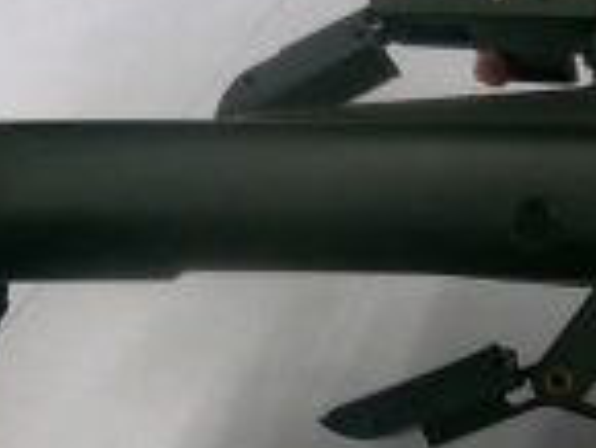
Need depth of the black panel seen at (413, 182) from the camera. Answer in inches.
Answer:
2.7 in.
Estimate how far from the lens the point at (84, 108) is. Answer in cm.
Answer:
33.3 cm.
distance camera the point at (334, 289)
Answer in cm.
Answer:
31.8 cm.
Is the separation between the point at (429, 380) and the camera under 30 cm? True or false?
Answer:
True.
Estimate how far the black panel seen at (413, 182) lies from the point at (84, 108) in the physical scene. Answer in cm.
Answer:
28.2 cm.
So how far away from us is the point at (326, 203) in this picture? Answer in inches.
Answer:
2.7 in.
